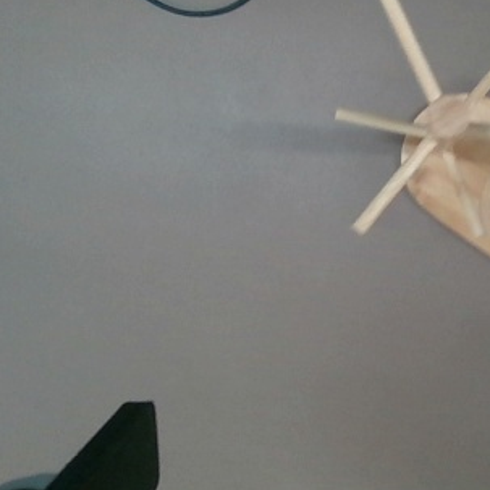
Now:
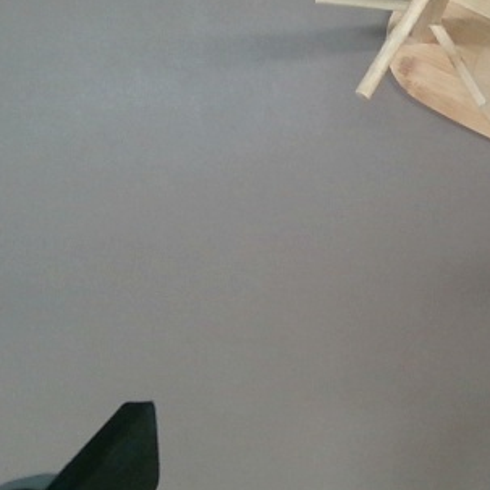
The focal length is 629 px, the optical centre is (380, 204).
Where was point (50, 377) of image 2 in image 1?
[33, 418]
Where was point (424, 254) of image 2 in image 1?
[410, 357]
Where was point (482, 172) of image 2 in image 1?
[478, 286]
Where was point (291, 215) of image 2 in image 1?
[288, 299]
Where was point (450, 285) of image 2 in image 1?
[431, 391]
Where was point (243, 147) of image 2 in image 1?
[252, 228]
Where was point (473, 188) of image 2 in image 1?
[466, 300]
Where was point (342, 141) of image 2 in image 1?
[347, 236]
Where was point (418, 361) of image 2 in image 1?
[389, 461]
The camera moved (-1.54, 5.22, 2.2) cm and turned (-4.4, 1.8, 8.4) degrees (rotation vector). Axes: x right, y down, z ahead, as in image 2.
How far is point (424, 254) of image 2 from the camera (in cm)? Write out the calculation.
Match in image 1: (410, 357)
Lens distortion: small
With the camera's turn undone = (410, 357) rotated by (4.4, -1.8, -8.4) degrees = (408, 302)
Parallax in y = 302 - 254 = 48 px
Pixels from centre = 302 - 204 = 98 px
Depth = (focal length × move down - pixels from centre × move ahead) / parallax = (629 × 5.22 - 98 × 2.2) / 48 = (3283.38 - 215.6) / 48 = 3067.78 / 48 = 63.9 cm
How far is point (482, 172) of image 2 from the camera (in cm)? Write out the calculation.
Match in image 1: (478, 286)
Lens distortion: small
With the camera's turn undone = (478, 286) rotated by (4.4, -1.8, -8.4) degrees = (465, 224)
Parallax in y = 224 - 172 = 52 px
Pixels from centre = 224 - 204 = 20 px
Depth = (focal length × move down - pixels from centre × move ahead) / parallax = (629 × 5.22 - 20 × 2.2) / 52 = (3283.38 - 44) / 52 = 3239.38 / 52 = 62.3 cm
